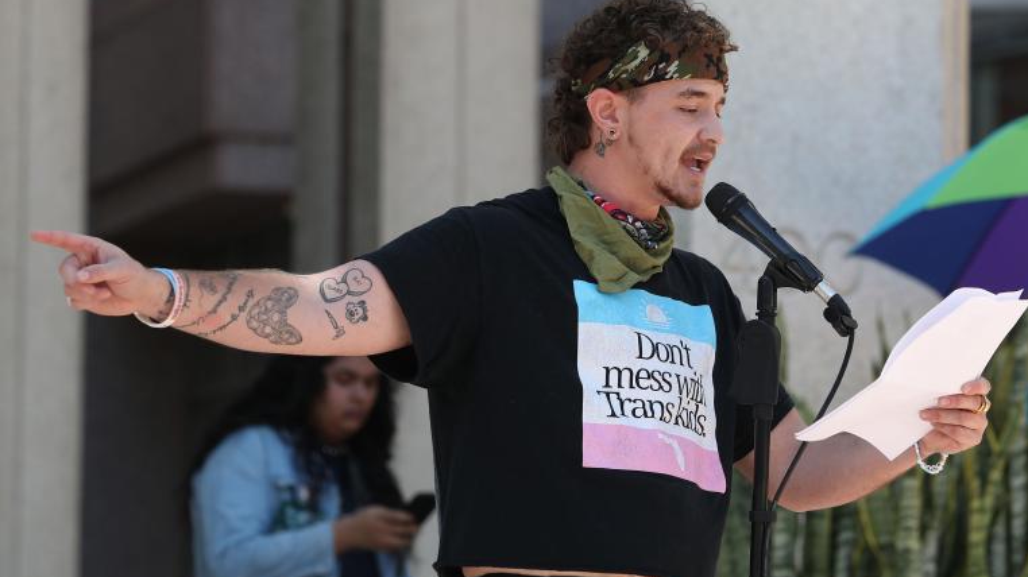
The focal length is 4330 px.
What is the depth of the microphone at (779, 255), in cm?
661.7
